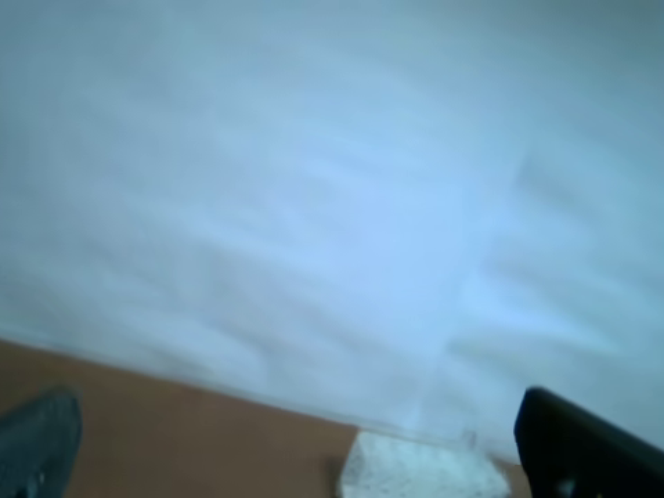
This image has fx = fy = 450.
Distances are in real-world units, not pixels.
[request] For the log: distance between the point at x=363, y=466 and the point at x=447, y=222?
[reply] About 33.1 cm
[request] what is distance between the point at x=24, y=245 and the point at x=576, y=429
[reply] About 68.4 cm
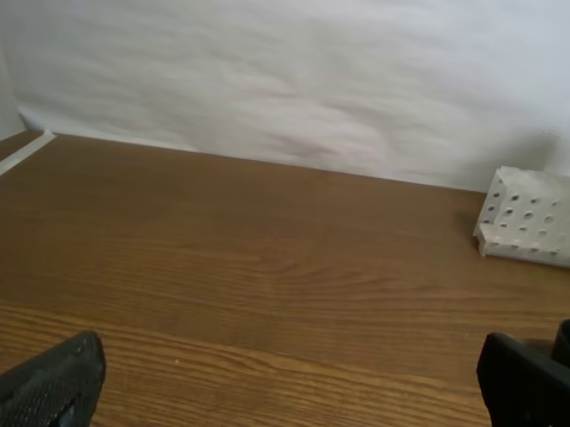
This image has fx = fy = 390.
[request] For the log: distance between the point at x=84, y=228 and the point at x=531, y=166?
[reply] About 62.5 cm
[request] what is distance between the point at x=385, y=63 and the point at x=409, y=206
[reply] About 20.6 cm
